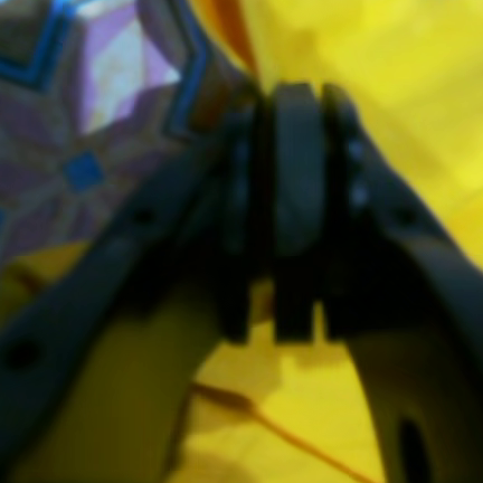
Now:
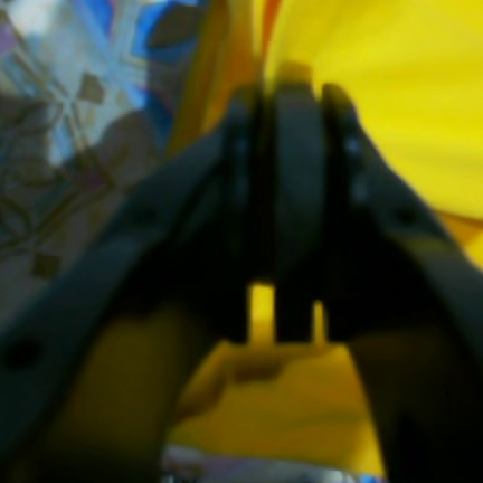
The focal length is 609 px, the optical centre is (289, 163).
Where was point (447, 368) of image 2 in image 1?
on the gripper
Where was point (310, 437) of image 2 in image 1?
out of view
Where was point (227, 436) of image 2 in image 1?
out of view
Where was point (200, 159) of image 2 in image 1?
on the gripper
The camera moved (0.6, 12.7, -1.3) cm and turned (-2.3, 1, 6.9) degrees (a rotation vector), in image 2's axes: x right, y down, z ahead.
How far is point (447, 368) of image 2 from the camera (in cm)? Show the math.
Match in image 1: it moves with the camera, so can't triangulate
Estimated depth ≈ 6.8 cm
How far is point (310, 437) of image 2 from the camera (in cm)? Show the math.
Match in image 1: out of view, so can't triangulate
Estimated depth ≈ 18.4 cm
